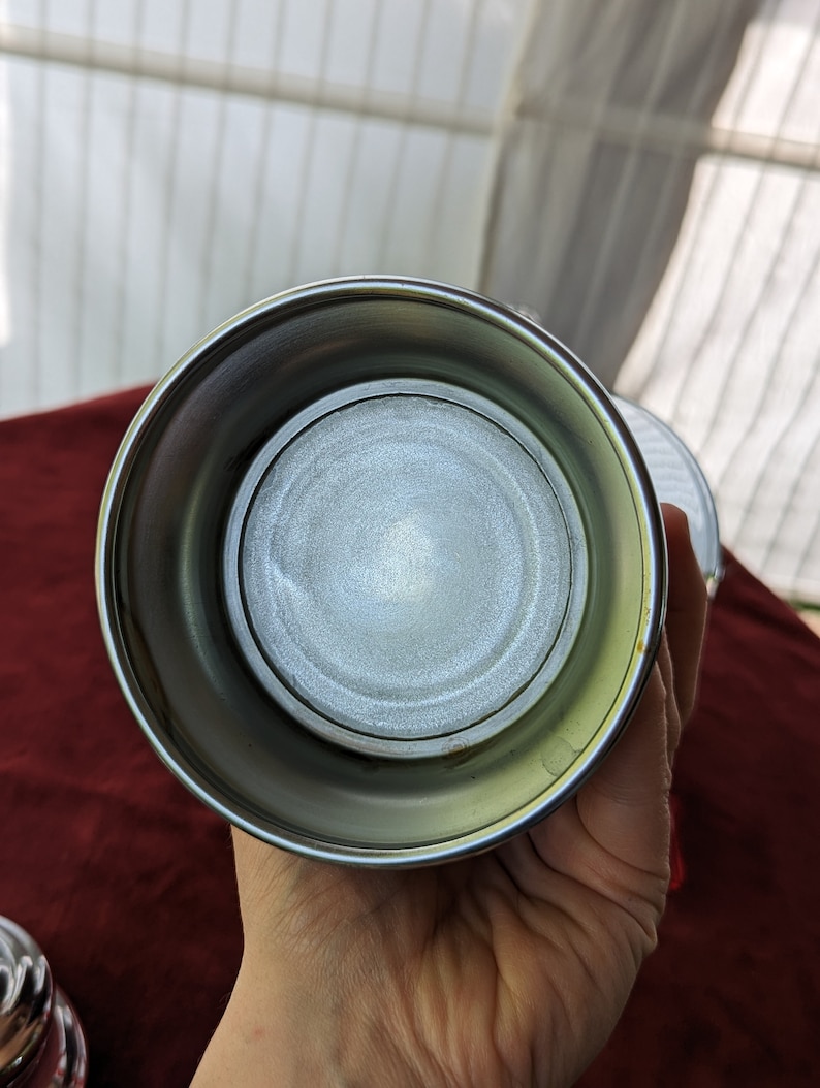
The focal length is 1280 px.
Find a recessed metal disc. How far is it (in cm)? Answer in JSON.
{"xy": [404, 566], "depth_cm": 25.1}
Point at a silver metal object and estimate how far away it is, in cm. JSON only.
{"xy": [380, 569], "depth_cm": 25.2}
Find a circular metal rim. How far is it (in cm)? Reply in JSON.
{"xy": [121, 650], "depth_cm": 21.5}
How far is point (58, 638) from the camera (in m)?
0.33
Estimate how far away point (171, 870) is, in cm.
28.1
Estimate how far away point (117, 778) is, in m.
0.30
